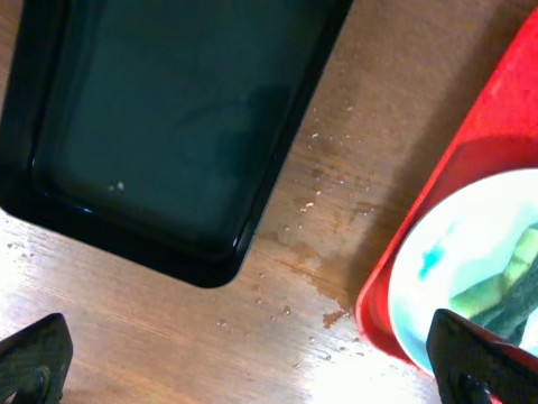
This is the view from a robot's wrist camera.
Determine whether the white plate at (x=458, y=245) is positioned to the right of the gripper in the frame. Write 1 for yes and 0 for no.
1
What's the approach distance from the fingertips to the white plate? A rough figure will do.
Approx. 17 cm.
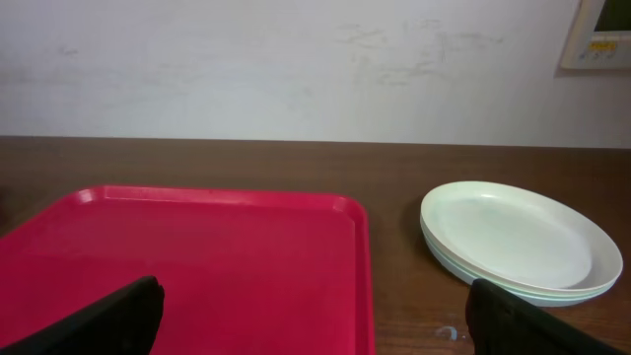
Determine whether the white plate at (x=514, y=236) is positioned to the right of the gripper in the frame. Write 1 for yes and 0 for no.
1
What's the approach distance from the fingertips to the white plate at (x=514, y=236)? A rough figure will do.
Approx. 23 cm.
